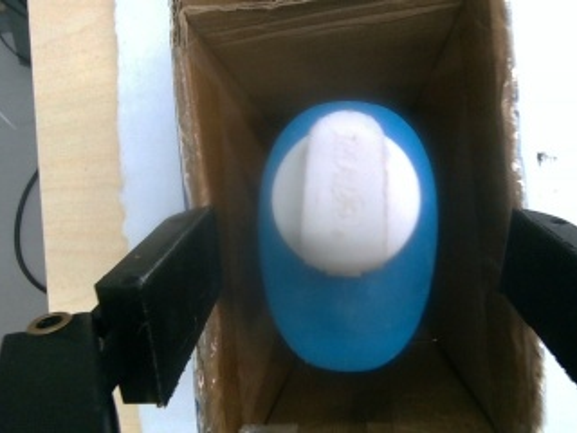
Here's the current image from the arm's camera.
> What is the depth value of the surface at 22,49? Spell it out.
One hundred nine centimetres.
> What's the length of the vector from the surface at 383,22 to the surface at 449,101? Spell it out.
Four centimetres.
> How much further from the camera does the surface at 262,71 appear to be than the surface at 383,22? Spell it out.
Three centimetres.
